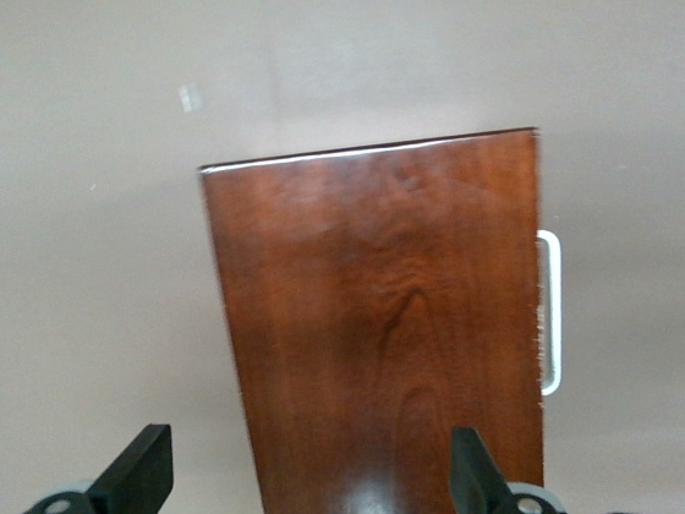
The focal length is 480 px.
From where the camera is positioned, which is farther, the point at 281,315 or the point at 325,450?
the point at 325,450

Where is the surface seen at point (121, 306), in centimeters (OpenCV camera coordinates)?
(-28.4, 6.4, 60.7)

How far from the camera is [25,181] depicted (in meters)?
0.57

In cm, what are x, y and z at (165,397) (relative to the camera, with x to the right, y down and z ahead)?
(-23.8, 18.9, 63.6)

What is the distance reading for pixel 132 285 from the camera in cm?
60.1

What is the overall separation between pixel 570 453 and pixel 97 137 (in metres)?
0.74

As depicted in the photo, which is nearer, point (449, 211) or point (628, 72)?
point (449, 211)

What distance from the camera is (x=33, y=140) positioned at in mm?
559

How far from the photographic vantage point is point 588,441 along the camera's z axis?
25.32 inches

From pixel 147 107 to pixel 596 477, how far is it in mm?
763

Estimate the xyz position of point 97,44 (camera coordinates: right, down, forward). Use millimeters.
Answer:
(-278, -241, 533)

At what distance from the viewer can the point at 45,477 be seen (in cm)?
66.7

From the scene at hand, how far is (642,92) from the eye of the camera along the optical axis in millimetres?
536

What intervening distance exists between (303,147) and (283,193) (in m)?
0.21

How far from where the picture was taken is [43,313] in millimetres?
611

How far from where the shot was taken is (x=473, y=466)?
4.78 inches

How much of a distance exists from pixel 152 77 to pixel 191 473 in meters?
0.52

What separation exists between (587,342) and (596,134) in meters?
0.26

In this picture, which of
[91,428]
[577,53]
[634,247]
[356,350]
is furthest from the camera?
[91,428]

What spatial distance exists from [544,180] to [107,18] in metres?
0.54

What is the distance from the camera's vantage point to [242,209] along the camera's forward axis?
0.37 metres

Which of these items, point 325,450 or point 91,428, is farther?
point 91,428

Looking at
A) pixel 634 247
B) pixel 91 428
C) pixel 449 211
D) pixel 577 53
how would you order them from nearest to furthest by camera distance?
pixel 449 211, pixel 577 53, pixel 634 247, pixel 91 428
